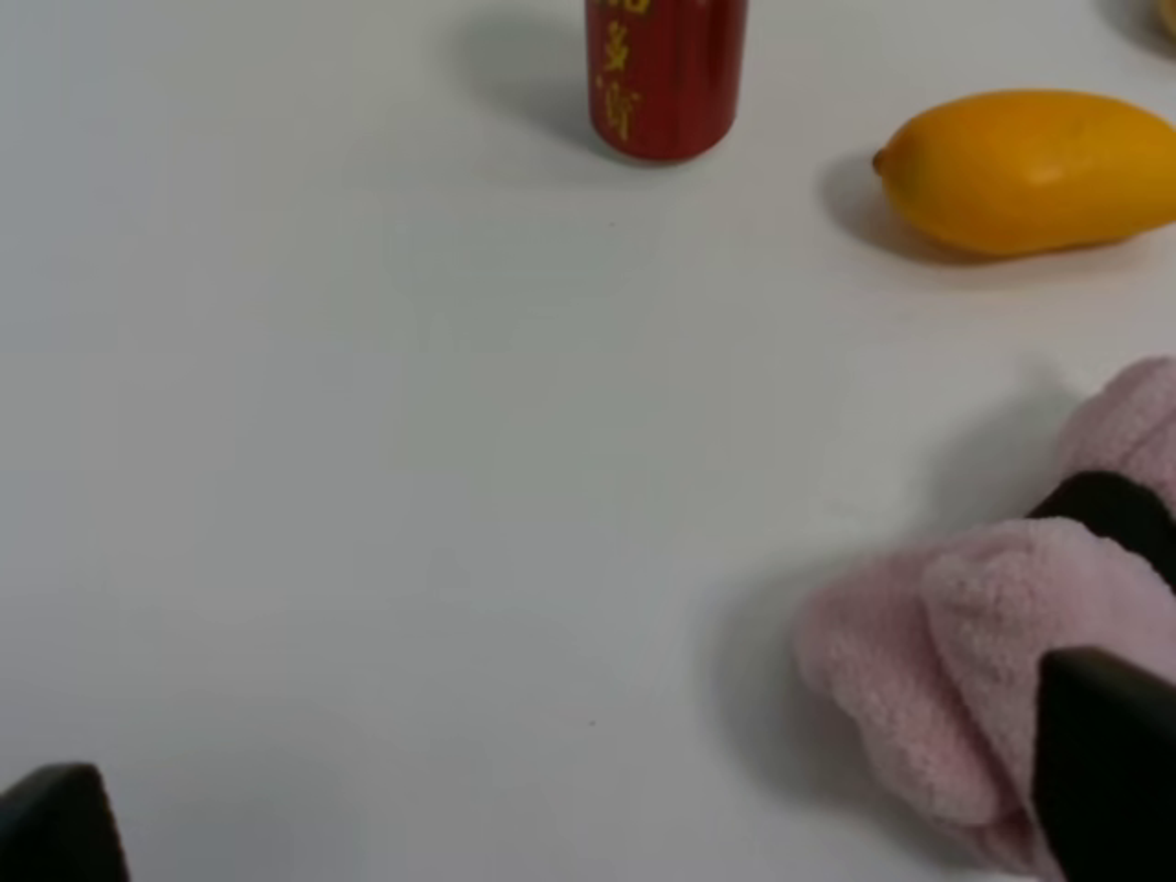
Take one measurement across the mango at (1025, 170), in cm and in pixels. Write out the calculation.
Actual span ≈ 5.7 cm
Endpoints: (1020, 91), (1031, 254)
Span in the image = √((1031 - 1020)² + (254 - 91)²) = 163 px
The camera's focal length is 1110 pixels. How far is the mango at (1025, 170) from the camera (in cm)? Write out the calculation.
Distance from the camera = focal length × actual span / span in the image = 1110 × 5.7 / 163 = 38.8 cm
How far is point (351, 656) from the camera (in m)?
0.345
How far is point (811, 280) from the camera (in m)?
0.431
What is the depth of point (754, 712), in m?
0.329
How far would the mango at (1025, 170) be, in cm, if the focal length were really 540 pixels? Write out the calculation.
Distance from the camera = focal length × actual span / span in the image = 540 × 5.7 / 163 = 18.9 cm
